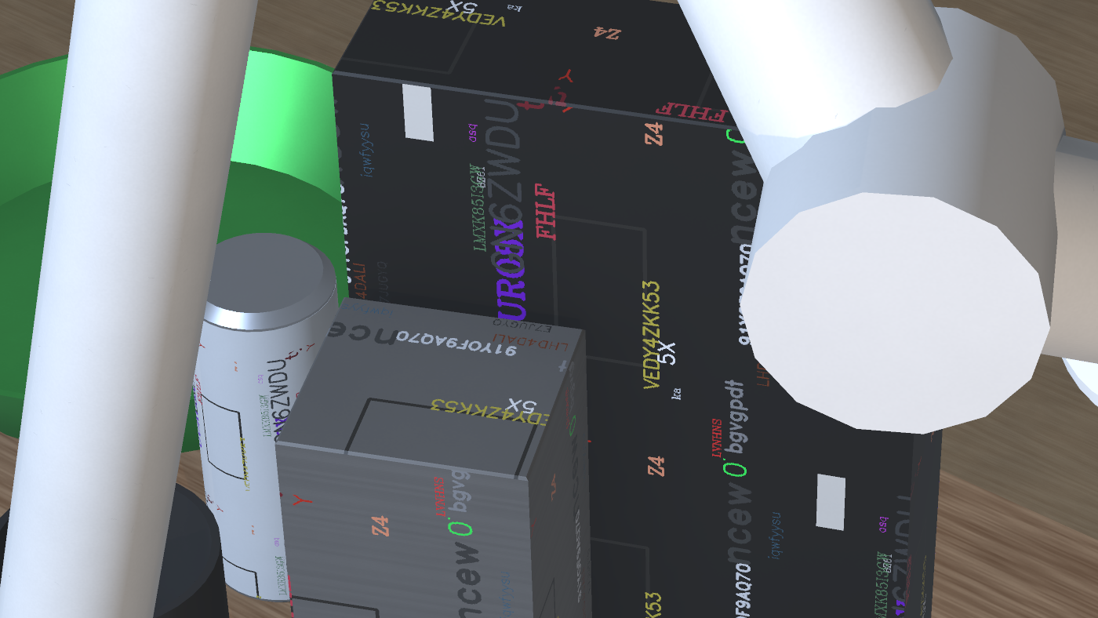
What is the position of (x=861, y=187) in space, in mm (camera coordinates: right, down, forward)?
(57, -22, 631)

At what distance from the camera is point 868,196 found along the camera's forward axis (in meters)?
0.630

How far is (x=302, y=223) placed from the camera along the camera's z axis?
1424 millimetres

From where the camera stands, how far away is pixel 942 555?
126.4 cm

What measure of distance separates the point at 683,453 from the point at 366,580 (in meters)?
0.113

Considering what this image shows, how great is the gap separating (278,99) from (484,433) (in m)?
0.466

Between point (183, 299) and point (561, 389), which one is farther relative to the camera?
point (561, 389)

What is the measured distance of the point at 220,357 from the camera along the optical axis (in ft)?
3.872

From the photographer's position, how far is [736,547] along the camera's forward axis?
1.100 metres

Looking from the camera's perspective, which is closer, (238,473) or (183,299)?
(183,299)

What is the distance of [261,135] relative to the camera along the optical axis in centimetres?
145.5

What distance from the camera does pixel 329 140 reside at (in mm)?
1440

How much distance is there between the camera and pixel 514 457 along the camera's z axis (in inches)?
39.47

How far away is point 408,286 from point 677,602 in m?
0.143

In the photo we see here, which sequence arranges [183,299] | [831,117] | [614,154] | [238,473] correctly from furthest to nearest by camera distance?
[238,473]
[614,154]
[183,299]
[831,117]

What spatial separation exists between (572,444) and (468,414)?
0.048m

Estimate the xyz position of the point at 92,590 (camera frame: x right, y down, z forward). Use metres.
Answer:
(-0.127, 0.078, 0.963)

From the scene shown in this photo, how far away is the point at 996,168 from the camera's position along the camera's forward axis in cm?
64.2

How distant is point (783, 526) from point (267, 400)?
0.201 metres

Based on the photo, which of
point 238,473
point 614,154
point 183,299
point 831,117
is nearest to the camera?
point 831,117

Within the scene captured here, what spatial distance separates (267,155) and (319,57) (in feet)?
4.695

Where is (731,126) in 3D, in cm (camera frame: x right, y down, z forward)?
(5.3, -5.3, 100.0)

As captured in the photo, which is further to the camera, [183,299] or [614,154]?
[614,154]
